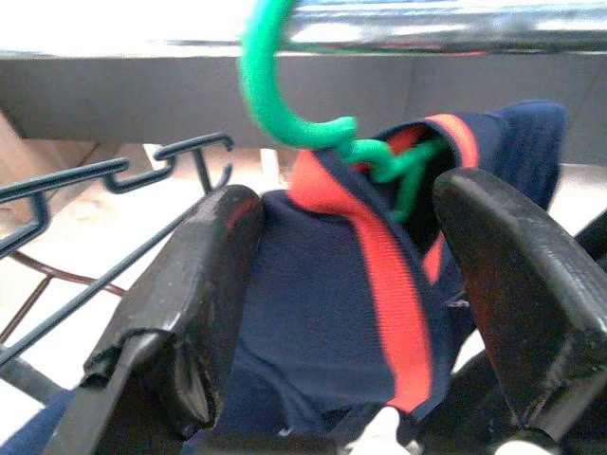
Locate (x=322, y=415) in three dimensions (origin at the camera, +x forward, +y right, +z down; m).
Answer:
(0.148, 0.008, 0.075)

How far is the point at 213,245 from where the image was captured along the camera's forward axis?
0.07 metres

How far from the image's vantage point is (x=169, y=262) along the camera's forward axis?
0.06 metres

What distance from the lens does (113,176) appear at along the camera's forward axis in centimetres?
27.8

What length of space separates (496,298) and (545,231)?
0.02m

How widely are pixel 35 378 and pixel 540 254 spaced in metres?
0.42

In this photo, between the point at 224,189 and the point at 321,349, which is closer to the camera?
the point at 224,189

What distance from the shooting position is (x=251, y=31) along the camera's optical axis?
73 millimetres

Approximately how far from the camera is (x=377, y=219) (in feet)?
0.32

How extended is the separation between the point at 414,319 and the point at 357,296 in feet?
0.06

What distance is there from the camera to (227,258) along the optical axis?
0.225ft

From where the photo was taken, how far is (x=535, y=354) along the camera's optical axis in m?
0.06

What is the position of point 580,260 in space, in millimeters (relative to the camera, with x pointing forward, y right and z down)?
(60, 44, 6)

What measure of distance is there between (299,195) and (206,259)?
4.4 cm

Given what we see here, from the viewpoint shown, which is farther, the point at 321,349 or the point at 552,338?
the point at 321,349

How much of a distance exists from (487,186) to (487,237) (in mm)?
12

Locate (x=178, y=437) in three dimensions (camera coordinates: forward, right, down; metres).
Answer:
(0.065, -0.021, 0.037)

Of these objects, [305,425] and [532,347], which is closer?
[532,347]

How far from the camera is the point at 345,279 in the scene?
0.344ft

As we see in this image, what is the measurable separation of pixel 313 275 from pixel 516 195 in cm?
5.3

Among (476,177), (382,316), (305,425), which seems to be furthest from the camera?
(305,425)

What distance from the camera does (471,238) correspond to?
0.269 feet

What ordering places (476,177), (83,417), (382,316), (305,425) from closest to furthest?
(83,417) → (476,177) → (382,316) → (305,425)
